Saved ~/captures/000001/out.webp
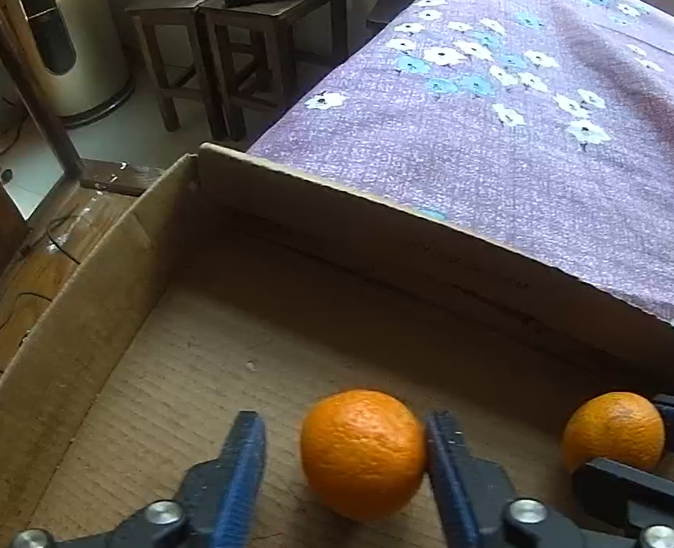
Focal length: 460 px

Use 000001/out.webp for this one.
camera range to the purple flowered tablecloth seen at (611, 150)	0.231 m
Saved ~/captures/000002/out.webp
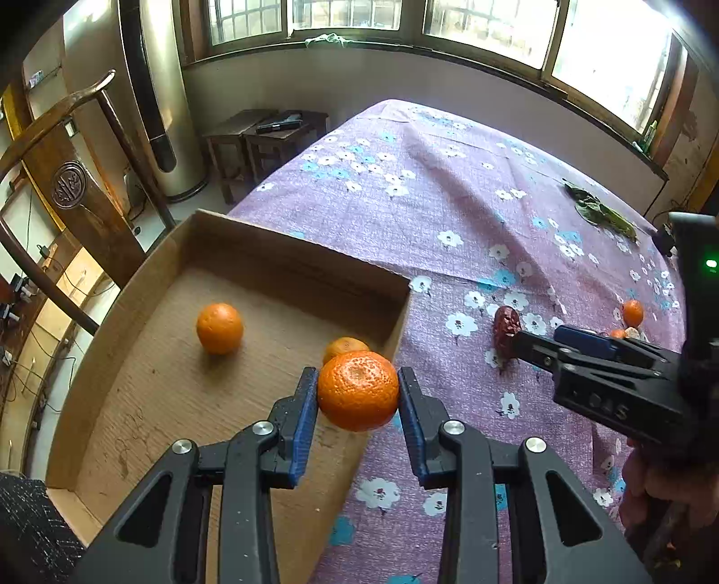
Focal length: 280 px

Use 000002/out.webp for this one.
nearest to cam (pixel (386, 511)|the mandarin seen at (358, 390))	the mandarin seen at (358, 390)
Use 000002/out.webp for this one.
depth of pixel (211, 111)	1.243 m
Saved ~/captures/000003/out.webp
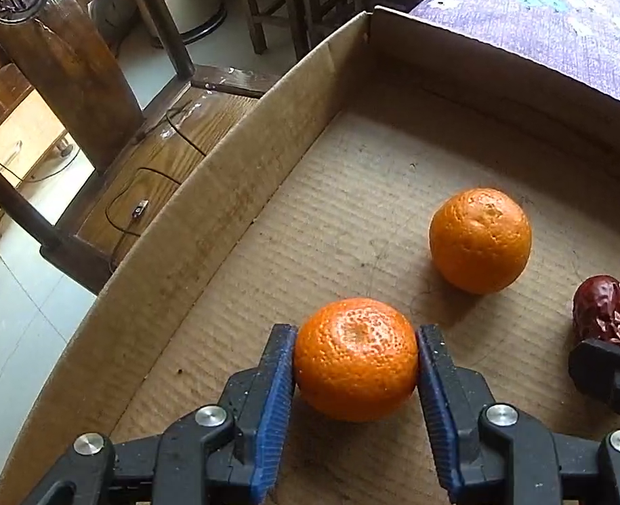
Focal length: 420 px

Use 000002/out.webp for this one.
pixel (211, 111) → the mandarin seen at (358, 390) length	1.918 m
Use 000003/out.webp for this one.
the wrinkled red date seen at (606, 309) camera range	0.111 m
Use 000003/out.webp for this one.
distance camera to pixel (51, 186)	1.295 m
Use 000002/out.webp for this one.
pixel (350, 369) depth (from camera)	0.108 m
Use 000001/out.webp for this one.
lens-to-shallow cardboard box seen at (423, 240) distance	0.143 m
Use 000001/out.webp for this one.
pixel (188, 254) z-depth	0.168 m
